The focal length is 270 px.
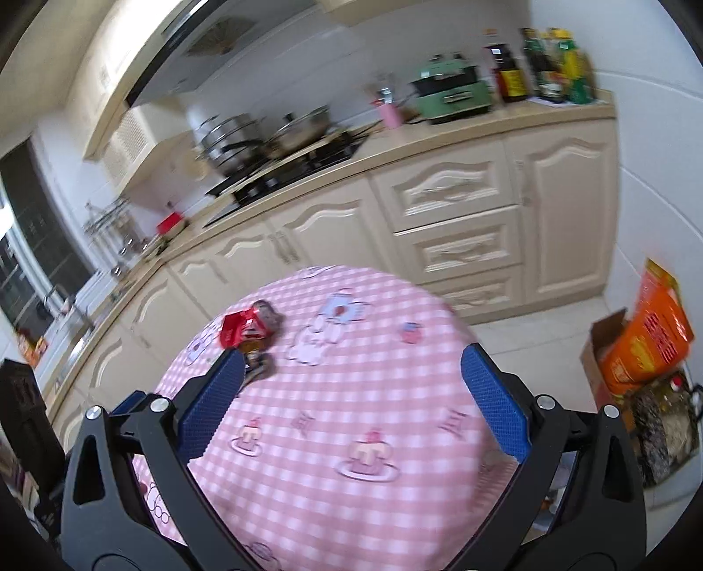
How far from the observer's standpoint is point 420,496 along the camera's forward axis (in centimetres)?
15.0

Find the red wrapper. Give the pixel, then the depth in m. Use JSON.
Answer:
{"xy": [241, 330], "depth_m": 0.388}

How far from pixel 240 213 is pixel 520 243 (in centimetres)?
99.0

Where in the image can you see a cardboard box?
(597,360)

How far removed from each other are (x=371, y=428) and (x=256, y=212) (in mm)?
863

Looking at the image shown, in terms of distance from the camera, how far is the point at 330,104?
3.682 ft

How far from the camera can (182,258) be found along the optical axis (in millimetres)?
1189

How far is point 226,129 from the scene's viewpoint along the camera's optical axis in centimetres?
98.9

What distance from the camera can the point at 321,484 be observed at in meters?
0.188

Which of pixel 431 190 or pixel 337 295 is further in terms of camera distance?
pixel 431 190

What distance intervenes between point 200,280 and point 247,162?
2.141 ft

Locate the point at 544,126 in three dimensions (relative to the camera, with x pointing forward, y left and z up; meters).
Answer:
(0.525, -0.520, 0.393)

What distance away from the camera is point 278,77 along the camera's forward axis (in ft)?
3.495

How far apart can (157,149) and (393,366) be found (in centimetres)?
171.0

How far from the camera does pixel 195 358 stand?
444 mm

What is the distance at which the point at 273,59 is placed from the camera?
100.2cm

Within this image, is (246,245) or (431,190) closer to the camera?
(431,190)

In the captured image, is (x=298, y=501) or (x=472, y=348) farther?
(x=298, y=501)

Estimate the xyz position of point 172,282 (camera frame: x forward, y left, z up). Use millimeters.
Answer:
(1283, 1020, -64)
